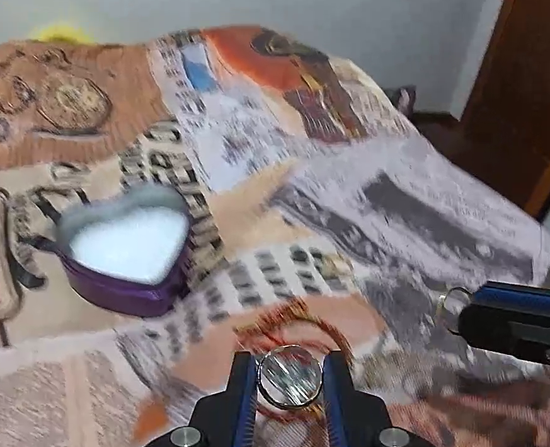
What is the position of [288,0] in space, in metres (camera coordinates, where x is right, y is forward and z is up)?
(0.045, 1.359, 0.892)

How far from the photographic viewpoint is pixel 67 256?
8.98 inches

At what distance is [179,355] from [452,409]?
13.9cm

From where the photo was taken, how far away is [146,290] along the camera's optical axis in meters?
0.222

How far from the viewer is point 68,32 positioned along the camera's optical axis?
3.589 ft

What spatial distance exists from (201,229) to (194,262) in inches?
1.42

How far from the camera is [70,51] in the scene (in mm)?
579

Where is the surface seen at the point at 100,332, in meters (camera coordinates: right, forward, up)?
(-0.112, 0.222, -0.067)

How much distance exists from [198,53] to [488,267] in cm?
66.6

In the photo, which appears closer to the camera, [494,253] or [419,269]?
[419,269]

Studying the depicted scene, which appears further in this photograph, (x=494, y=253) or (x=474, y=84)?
(x=474, y=84)

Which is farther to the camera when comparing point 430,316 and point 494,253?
point 494,253

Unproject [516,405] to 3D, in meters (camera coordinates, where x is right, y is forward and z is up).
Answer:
(0.113, 0.139, -0.082)

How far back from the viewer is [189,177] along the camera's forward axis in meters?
0.346

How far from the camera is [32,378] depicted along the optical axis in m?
0.183

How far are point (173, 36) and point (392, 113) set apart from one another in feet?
1.673

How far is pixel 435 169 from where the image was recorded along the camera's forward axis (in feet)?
1.314

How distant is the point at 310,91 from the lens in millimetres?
635

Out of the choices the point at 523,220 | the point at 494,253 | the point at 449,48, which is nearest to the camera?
the point at 494,253

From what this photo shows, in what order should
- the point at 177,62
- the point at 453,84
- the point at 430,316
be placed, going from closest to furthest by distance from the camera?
the point at 430,316 → the point at 177,62 → the point at 453,84

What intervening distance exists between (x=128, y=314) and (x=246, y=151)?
0.648 ft

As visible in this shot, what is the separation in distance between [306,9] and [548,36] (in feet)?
3.860

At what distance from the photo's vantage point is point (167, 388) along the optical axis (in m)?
0.171
